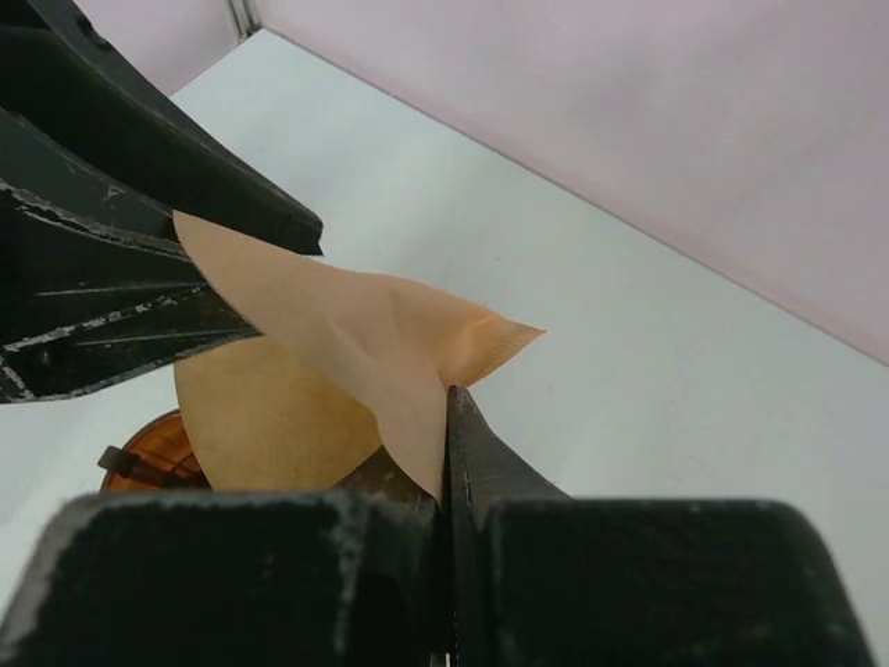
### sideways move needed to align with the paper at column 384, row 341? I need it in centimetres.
Left 1.6 cm.

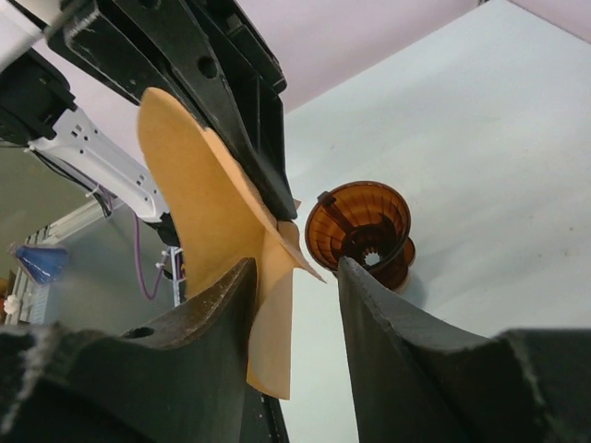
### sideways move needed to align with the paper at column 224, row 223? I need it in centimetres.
Left 3.0 cm.

